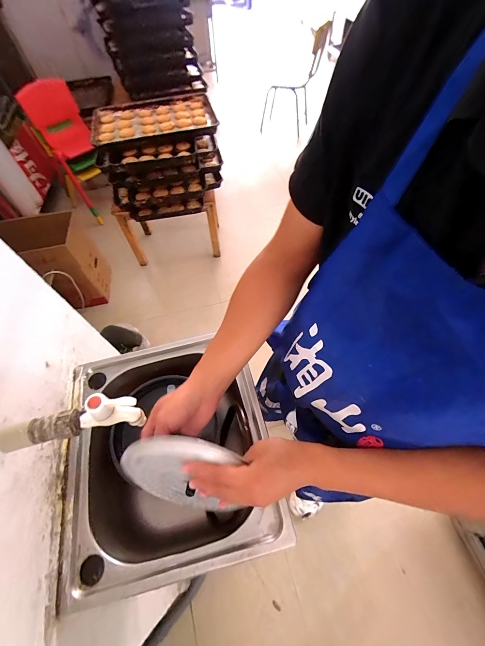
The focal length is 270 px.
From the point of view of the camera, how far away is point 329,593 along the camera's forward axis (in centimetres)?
100.0

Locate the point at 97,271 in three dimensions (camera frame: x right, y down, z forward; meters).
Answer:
(-0.838, -0.295, 1.578)

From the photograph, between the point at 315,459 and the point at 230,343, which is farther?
the point at 230,343

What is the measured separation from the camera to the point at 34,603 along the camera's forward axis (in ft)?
1.266

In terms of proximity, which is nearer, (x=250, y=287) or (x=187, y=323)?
(x=250, y=287)

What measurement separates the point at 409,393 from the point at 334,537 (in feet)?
3.684

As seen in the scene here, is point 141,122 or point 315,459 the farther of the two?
point 141,122

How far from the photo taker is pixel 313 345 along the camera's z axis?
0.388 metres

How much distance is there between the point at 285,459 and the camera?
0.356 metres

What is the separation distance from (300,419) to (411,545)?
1.042 m

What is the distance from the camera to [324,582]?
1.013 metres

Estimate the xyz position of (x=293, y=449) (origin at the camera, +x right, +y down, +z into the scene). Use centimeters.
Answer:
(6.8, 17.0, 36.7)

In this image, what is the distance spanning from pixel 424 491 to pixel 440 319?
0.219m

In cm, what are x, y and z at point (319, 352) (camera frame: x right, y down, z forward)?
(10.7, 4.1, 38.2)

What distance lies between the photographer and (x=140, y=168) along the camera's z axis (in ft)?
4.007

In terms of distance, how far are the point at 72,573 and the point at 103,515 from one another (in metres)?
0.151

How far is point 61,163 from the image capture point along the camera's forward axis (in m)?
1.712

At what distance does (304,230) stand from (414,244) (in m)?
0.189

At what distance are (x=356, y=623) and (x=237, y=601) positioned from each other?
1.402 ft

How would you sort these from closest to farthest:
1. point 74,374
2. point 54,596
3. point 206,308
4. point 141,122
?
point 54,596 < point 74,374 < point 141,122 < point 206,308

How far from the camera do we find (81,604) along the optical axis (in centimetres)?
41.2

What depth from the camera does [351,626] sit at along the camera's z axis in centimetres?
96.3

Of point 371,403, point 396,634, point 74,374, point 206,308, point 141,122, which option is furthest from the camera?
point 206,308
